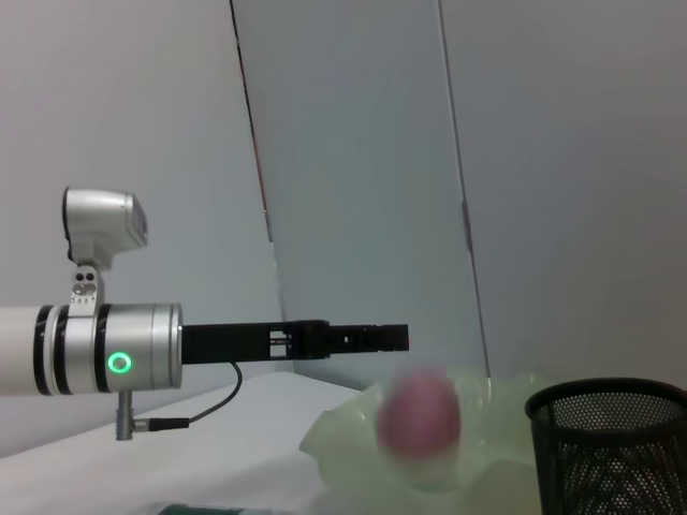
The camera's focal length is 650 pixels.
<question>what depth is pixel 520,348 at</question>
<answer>56.8 centimeters</answer>
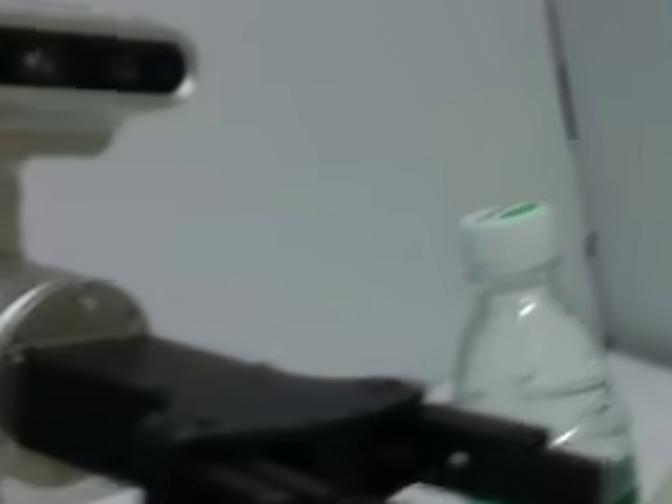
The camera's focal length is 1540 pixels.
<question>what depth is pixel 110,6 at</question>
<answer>88.1 centimeters</answer>
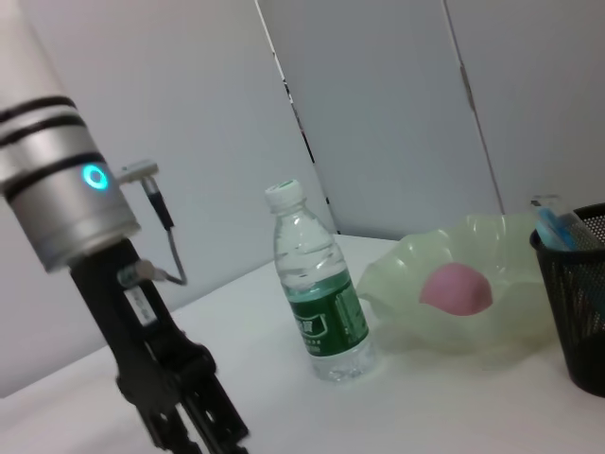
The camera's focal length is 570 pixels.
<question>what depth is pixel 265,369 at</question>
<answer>57.5 centimeters</answer>
